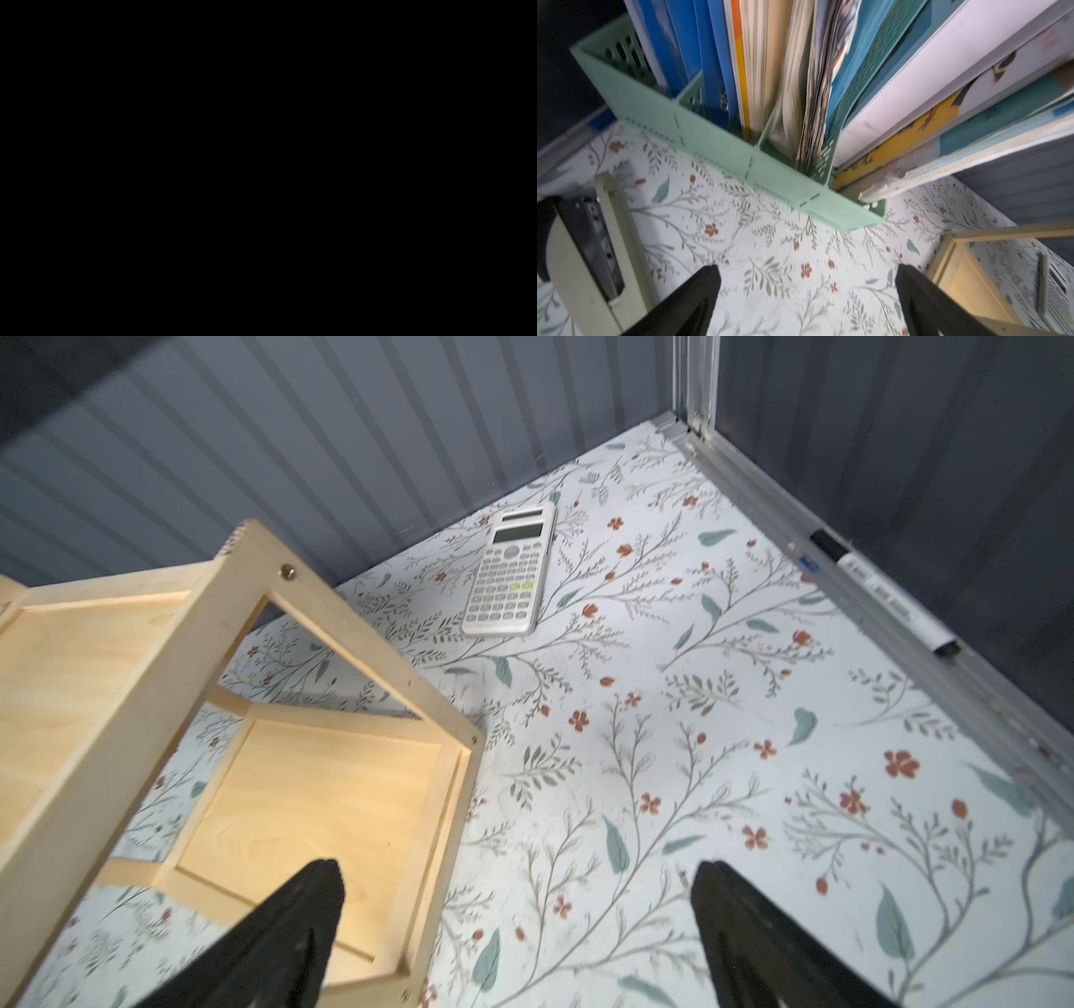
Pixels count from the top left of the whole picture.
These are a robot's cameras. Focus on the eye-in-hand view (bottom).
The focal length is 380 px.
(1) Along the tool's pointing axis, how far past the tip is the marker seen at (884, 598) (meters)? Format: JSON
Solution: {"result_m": 0.229}
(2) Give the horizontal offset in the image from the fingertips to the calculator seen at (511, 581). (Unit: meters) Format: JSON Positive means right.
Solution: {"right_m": -0.013}
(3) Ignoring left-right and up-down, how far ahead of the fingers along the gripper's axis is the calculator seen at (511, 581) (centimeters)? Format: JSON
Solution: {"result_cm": 33.3}
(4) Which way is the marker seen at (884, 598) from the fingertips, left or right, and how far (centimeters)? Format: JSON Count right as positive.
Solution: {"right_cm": 28.7}
